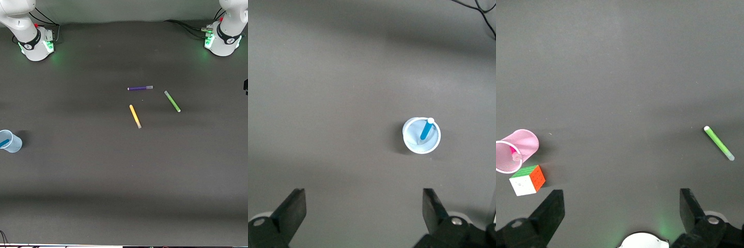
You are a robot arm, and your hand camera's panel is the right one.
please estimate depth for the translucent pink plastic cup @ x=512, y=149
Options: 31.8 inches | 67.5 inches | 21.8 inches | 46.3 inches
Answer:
21.8 inches
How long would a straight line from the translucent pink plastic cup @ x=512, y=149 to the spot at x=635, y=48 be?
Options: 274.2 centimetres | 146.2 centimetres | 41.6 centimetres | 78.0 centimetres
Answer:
41.6 centimetres
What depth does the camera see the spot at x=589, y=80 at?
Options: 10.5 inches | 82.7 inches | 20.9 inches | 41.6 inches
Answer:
20.9 inches
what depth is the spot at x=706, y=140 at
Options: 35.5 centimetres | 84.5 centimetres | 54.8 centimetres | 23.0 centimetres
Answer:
54.8 centimetres
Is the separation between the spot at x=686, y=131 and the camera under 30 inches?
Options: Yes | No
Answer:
Yes
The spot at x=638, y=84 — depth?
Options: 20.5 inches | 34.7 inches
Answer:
20.5 inches
